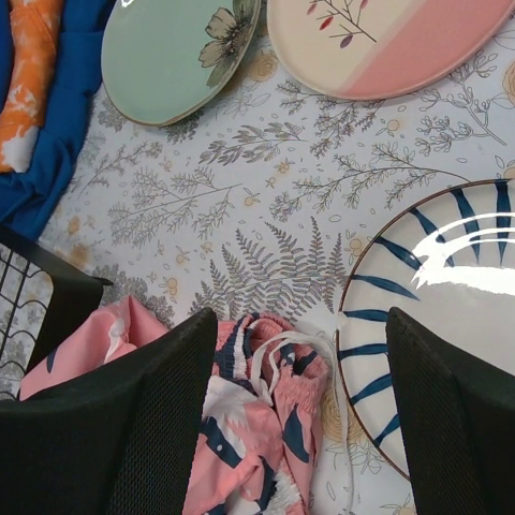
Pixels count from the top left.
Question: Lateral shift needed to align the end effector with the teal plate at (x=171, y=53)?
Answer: Left: 0.133 m

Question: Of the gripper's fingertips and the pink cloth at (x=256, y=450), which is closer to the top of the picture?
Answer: The gripper's fingertips

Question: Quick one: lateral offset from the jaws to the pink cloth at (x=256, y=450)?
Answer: Left: 0.030 m

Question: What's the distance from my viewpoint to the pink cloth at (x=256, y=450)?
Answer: 0.282 m

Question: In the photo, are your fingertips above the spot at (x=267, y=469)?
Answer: Yes

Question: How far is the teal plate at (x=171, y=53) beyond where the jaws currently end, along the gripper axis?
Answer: 0.346 m

